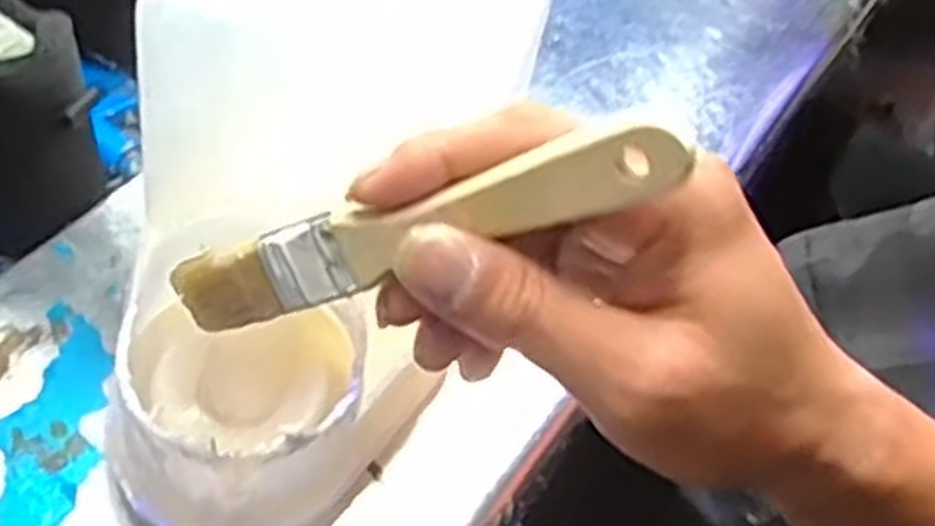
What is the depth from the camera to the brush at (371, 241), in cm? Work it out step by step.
Edges: (184, 308), (687, 139)
Actual size across the view ≈ 14.6 cm
Apparent size = √((687 − 184)² + (308 − 139)²) = 531 px
Focal length ≈ 1010 px
Distance from the camera = focal length × actual size ÷ apparent size = 1010 × 14.6 ÷ 531 = 27.8 cm
